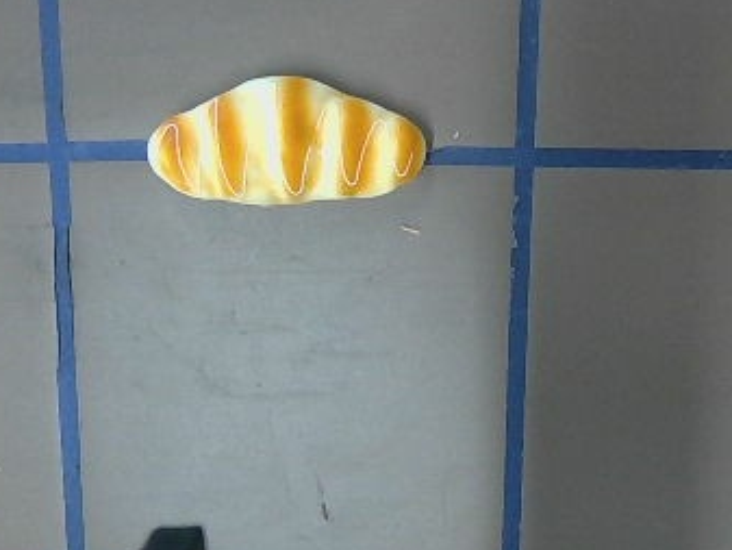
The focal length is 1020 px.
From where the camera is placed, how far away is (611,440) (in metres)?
0.536

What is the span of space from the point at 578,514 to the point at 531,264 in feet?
0.461

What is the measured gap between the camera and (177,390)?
0.549 m

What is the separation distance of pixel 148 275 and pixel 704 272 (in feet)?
0.949

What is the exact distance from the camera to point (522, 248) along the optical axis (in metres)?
0.523

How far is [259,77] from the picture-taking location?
51.8 cm

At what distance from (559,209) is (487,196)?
37 millimetres

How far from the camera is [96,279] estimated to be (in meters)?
0.543

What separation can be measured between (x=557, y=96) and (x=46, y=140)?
0.260 meters

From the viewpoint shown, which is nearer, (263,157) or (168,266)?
(263,157)

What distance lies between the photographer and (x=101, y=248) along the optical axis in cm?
54.0

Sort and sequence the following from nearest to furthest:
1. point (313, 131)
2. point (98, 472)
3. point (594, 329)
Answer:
point (313, 131) → point (594, 329) → point (98, 472)

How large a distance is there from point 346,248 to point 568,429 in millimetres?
152

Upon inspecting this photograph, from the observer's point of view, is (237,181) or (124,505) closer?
(237,181)

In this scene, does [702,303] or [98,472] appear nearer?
[702,303]

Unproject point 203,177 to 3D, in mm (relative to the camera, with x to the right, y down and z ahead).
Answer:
(-78, -47, 500)

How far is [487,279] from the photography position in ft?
1.728

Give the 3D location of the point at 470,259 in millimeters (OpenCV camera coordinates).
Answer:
(54, -8, 526)

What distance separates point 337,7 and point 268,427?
8.71 inches

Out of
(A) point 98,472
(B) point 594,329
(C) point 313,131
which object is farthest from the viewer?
(A) point 98,472

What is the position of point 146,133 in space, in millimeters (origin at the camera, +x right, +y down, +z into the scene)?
(-111, -72, 528)

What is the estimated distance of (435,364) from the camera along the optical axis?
0.536 m

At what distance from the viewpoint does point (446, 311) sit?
53.1 cm
